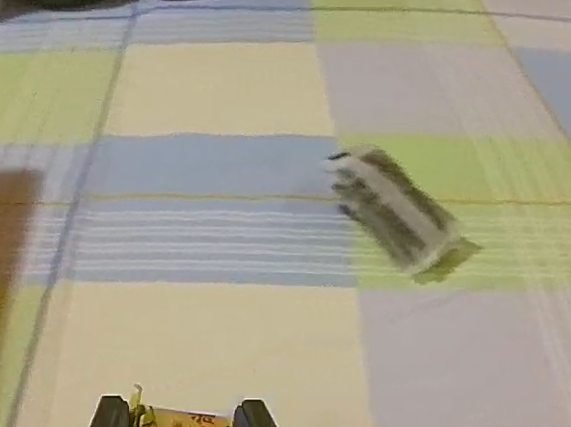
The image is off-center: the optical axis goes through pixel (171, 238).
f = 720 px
(1) Express the location of the black-and-white snack packet relative to the camera as a 3D vector in cm, with the axes being x right, y down, z forward.
Solution: (12.0, -2.1, 38.6)
